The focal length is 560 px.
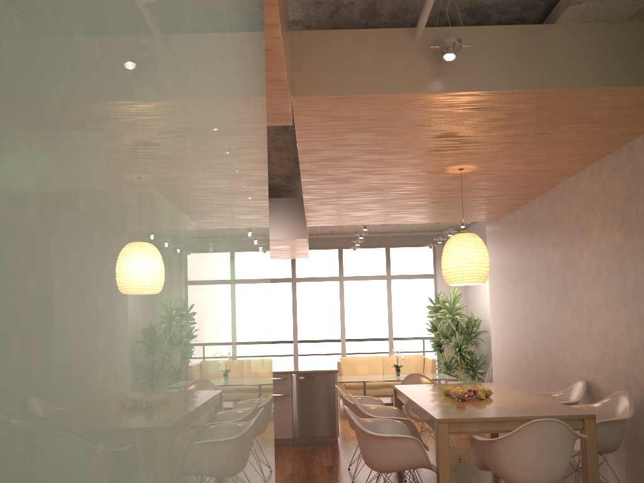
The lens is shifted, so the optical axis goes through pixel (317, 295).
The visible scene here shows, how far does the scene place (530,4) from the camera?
11.4 feet

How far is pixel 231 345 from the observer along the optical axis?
73cm

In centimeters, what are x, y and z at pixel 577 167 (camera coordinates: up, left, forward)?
(115, -234, 501)

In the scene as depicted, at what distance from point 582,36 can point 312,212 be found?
12.3 feet

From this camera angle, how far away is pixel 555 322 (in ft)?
19.0

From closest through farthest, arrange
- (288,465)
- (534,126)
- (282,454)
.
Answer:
(534,126)
(288,465)
(282,454)

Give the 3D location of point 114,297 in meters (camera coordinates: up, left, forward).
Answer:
(0.00, 0.11, 0.31)

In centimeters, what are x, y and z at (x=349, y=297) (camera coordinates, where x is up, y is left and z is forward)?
(-4, -67, 1191)

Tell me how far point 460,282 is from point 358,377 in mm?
4765

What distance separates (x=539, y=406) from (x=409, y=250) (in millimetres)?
8198

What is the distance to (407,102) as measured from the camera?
344 cm

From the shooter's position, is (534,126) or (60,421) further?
(534,126)

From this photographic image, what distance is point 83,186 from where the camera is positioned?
27 centimetres

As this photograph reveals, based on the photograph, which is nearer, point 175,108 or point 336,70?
point 175,108

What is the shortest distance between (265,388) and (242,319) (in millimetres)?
371

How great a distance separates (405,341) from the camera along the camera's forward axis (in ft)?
38.9

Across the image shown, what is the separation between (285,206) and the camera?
7563 millimetres

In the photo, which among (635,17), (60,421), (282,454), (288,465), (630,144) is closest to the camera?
(60,421)

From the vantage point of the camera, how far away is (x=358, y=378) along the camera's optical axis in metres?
9.13

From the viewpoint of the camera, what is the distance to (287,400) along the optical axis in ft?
22.0

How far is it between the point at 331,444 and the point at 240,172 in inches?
242

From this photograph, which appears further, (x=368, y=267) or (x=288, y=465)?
(x=368, y=267)

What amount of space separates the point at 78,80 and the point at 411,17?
3785mm
